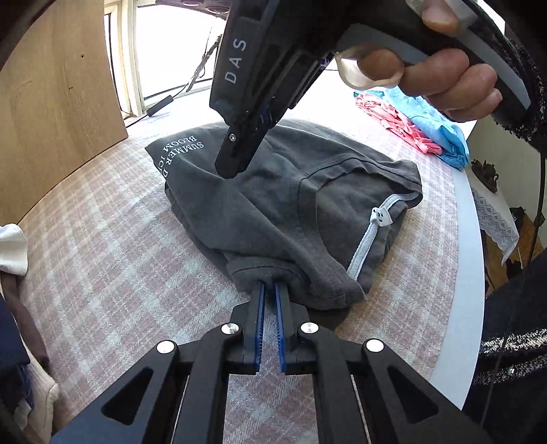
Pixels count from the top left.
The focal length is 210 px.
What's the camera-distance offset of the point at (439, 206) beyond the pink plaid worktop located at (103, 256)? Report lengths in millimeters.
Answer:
roughly 103 mm
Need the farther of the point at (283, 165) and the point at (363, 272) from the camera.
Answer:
the point at (283, 165)
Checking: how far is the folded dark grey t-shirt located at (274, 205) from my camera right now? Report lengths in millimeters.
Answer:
roughly 144 mm
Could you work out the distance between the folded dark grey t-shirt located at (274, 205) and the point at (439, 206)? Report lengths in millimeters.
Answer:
roughly 272 mm
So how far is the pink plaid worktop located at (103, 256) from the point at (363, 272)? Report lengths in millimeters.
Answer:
roughly 215 mm
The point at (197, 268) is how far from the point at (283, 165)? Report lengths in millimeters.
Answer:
roughly 106 mm
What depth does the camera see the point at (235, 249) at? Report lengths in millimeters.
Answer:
roughly 127 mm
